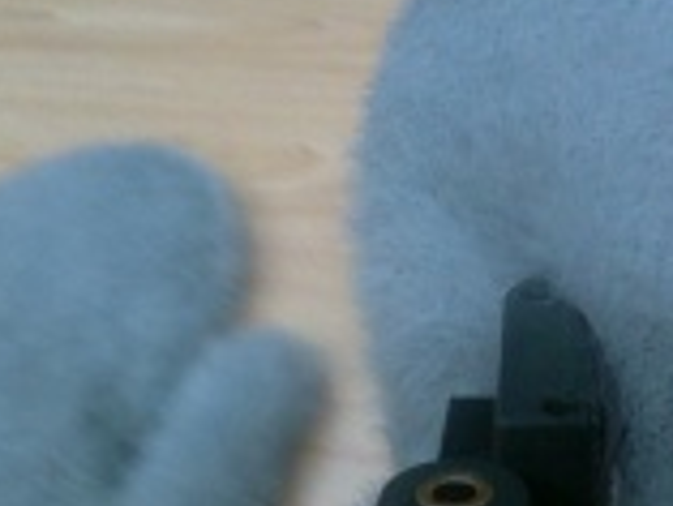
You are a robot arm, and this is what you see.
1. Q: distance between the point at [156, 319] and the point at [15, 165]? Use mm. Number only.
107
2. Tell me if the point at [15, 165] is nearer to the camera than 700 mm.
Yes
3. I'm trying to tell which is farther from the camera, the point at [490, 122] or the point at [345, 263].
point at [345, 263]
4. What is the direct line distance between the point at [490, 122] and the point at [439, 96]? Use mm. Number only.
11
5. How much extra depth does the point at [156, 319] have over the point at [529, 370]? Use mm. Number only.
147
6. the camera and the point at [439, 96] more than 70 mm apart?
Yes
